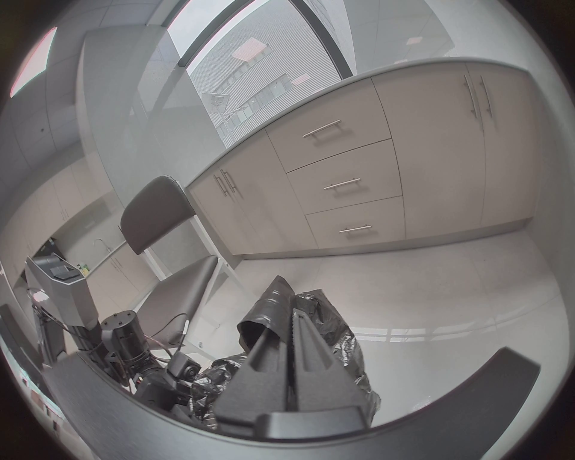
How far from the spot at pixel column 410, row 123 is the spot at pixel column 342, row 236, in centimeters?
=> Somewhere around 56.2cm.
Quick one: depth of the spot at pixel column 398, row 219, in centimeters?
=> I'd estimate 57.5cm.
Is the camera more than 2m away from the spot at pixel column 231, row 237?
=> No.
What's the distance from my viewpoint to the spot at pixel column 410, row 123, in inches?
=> I'd say 14.2in.
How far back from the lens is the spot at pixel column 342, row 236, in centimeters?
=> Roughly 74.8cm from the viewpoint.
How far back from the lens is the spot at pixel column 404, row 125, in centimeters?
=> Around 37.5cm.
